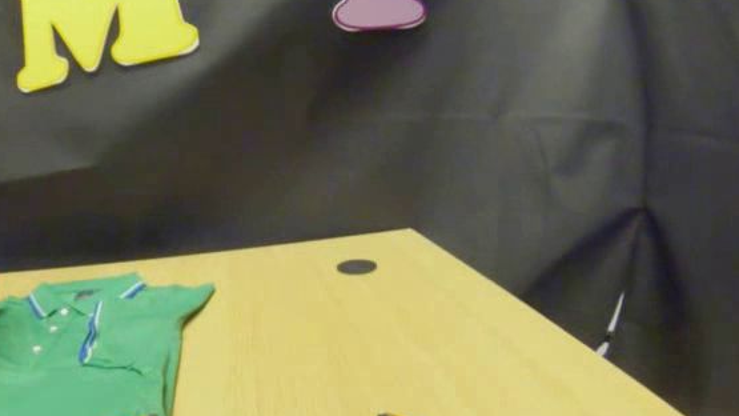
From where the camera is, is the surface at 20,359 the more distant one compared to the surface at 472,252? No
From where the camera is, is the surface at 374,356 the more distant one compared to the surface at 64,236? No
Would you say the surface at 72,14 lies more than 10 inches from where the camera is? Yes
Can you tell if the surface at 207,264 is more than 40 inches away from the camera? No
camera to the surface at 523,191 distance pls 25.4 inches
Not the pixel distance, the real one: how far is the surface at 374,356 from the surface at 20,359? 13.9 inches
